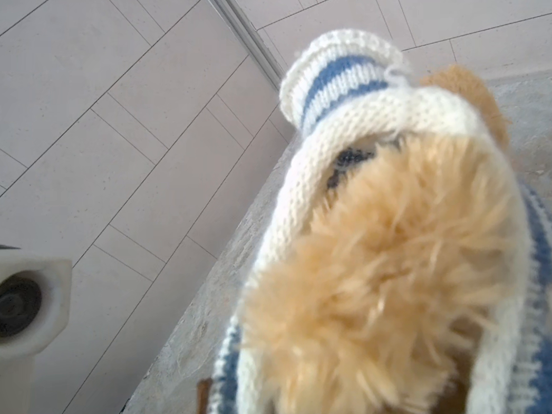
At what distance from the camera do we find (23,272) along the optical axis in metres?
0.137

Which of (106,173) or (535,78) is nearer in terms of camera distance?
(535,78)

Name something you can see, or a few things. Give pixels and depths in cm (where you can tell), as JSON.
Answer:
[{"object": "fur", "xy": [386, 261]}, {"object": "knit", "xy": [397, 108], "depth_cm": 7.9}]

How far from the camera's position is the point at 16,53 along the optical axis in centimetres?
57.8

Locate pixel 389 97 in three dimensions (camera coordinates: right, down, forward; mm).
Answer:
(27, -24, 80)

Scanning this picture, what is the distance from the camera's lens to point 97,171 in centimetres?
64.8

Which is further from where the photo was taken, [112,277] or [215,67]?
[215,67]

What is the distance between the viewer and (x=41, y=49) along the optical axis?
0.593 m

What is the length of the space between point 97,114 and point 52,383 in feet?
1.311

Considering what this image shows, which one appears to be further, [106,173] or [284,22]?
[284,22]

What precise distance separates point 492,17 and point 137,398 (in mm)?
767

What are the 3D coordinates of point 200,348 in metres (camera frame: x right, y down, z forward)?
(-0.108, 0.202, 0.587)

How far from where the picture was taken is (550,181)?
0.363 m

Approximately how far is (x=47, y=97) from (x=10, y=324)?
563 millimetres

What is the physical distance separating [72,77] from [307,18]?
1.324ft

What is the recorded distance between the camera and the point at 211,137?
2.500ft

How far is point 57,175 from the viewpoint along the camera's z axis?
61.7 centimetres

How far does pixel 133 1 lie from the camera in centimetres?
65.8
